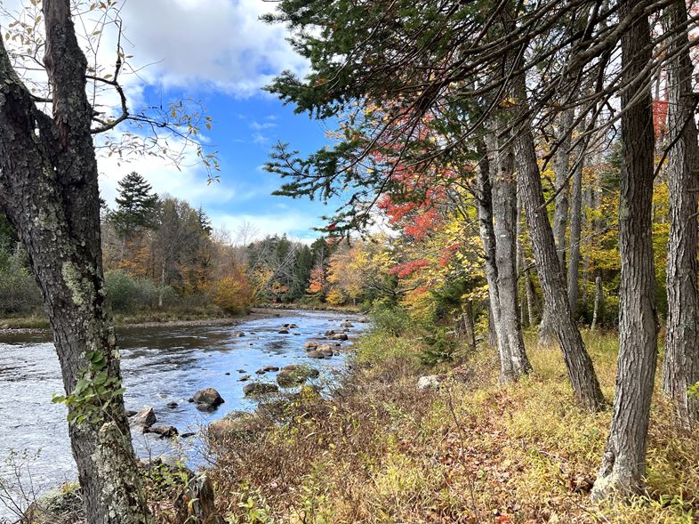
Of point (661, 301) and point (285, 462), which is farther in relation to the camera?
point (661, 301)

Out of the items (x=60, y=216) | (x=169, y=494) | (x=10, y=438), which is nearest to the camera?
(x=60, y=216)

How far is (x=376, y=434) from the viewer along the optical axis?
545 centimetres

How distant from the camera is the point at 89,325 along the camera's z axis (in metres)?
2.73

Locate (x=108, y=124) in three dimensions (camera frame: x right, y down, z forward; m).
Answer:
(-1.89, -1.07, 3.13)

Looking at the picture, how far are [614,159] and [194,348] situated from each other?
1927 centimetres

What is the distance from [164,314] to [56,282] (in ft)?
97.4

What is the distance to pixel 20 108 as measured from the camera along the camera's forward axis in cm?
264

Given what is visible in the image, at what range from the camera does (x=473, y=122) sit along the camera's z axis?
3.64 metres

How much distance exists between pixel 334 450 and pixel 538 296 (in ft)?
41.9

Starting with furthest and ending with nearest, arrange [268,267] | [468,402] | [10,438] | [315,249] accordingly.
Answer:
[268,267]
[10,438]
[468,402]
[315,249]

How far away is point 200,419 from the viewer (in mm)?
9458

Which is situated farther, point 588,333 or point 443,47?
point 588,333

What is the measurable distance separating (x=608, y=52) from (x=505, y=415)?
14.3ft

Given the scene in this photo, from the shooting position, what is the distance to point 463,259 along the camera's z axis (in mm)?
11601

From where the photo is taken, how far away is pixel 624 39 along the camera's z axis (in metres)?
3.10

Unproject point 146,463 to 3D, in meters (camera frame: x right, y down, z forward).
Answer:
(-3.19, 3.15, 6.28)

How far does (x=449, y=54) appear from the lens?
3029 millimetres

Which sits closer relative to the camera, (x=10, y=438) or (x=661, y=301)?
(x=10, y=438)

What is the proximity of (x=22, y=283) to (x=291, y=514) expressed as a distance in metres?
28.6

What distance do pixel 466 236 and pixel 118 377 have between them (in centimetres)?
921

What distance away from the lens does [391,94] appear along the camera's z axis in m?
3.25

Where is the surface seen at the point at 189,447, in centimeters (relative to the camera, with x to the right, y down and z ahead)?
(-295, 342, 741)
